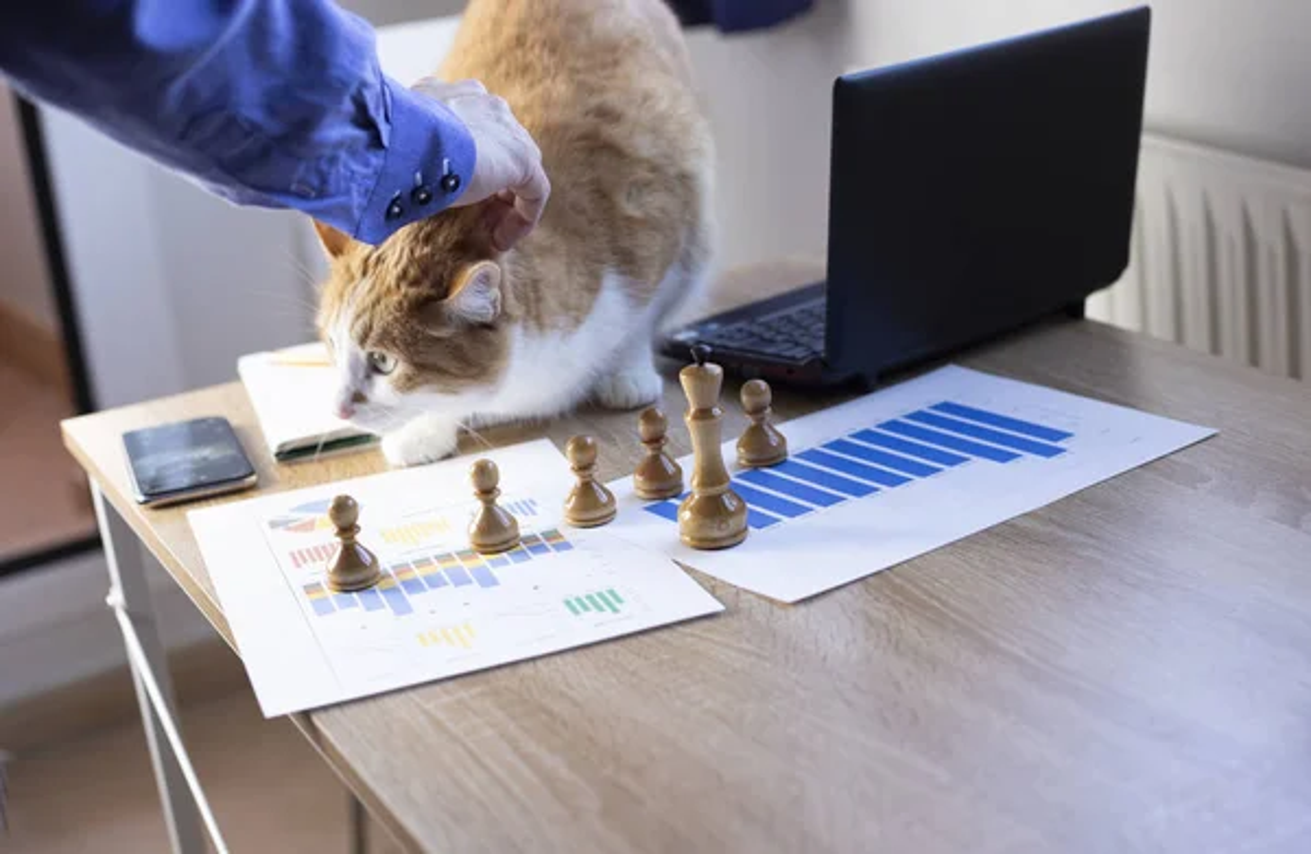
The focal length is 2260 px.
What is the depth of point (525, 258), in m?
1.21
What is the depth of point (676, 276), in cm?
133.7
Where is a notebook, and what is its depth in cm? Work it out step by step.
Pixel: (298, 402)
Edges: (261, 354), (337, 453)
Span in pixels = √((337 - 261)² + (453 - 354)²) = 125 px
Real span ≈ 7.2 cm
Distance from the camera = focal length × real span / span in pixels = 2260 × 7.2 / 125 = 130.2 cm
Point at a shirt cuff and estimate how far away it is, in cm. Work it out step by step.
Pixel: (416, 164)
Edges: (374, 245), (440, 101)
Span in pixels = √((440 - 374)² + (245 - 101)²) = 158 px
Real span ≈ 7.6 cm
Distance from the camera = focal length × real span / span in pixels = 2260 × 7.6 / 158 = 108.7 cm
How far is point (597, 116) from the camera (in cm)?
130.1
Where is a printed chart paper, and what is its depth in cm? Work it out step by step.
Pixel: (907, 477)
Edges: (610, 529), (1209, 429)
Span in pixels = √((1209 - 610)² + (529 - 429)²) = 607 px
Real span ≈ 31.2 cm
Distance from the camera = focal length × real span / span in pixels = 2260 × 31.2 / 607 = 116.2 cm
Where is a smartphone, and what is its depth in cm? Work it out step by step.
Pixel: (186, 461)
Edges: (127, 464), (247, 459)
Span in pixels = √((247 - 127)² + (464 - 459)²) = 120 px
Real span ≈ 6.5 cm
Distance from the camera = focal length × real span / span in pixels = 2260 × 6.5 / 120 = 122.4 cm
